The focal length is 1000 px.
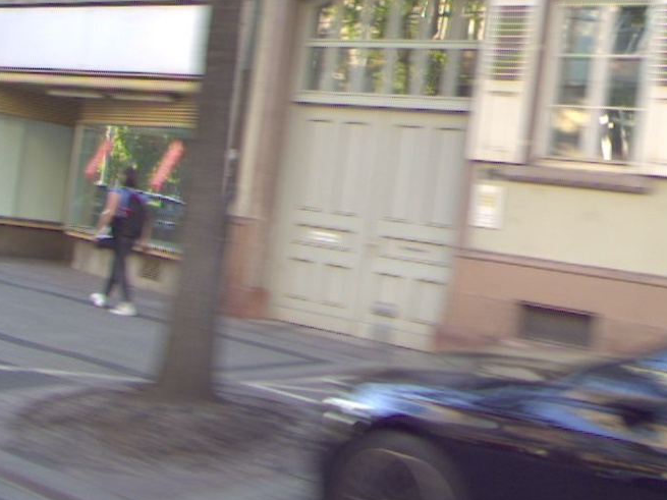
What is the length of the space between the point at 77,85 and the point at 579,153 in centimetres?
789

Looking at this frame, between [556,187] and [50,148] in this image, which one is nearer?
[556,187]

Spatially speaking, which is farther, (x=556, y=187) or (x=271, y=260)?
(x=271, y=260)

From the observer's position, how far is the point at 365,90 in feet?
45.9

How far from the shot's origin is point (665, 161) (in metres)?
9.03

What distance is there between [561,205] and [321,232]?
11.7 ft

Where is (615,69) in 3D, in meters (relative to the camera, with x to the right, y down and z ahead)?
(2.87, -1.78, 9.94)

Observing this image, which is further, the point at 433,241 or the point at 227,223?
the point at 433,241

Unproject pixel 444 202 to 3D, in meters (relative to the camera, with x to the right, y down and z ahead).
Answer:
(1.24, -0.52, 11.20)

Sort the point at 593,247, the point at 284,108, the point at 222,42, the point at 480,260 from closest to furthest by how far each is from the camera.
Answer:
the point at 222,42 < the point at 593,247 < the point at 480,260 < the point at 284,108

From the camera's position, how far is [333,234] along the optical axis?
12.2 metres

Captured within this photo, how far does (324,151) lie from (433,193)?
179 cm

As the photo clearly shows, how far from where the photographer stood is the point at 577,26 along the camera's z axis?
1059 centimetres

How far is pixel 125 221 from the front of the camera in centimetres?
1220

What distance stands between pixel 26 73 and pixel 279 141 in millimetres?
5154

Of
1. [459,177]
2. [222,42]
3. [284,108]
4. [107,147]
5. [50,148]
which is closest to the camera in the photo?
[222,42]

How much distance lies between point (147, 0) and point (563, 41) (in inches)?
250

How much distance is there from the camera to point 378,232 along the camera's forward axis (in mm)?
11782

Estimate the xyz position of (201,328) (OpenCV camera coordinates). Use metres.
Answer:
(-0.83, 0.49, 6.82)

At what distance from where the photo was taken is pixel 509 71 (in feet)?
33.5

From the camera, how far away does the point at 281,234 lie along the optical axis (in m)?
12.8

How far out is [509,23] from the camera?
10243 mm

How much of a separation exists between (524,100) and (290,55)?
11.9 feet
